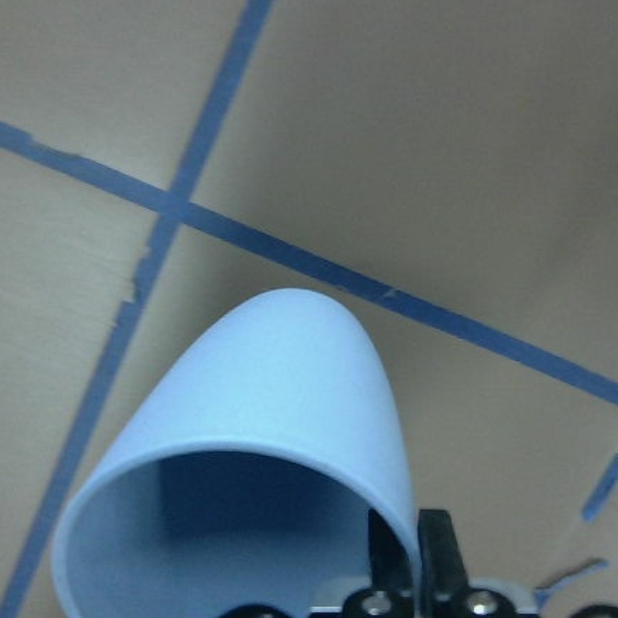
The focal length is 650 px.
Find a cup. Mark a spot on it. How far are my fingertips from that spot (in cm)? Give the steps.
Where the fingertips would meet: at (407, 552), depth ≈ 16.0 cm
Cup: at (232, 497), depth ≈ 20.2 cm
Forward = object depth - fingertip depth = 20.2 - 16.0 = 4.2 cm
Right of the fingertips ≈ -5.1 cm
Down from the fingertips ≈ -0.2 cm
Distance = √(forward² + right² + down²) = √(4.2² + (-5.1)² + (-0.2)²) = 6.6 cm
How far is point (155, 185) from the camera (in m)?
0.271
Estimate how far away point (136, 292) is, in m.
0.280
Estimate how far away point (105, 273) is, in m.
0.277
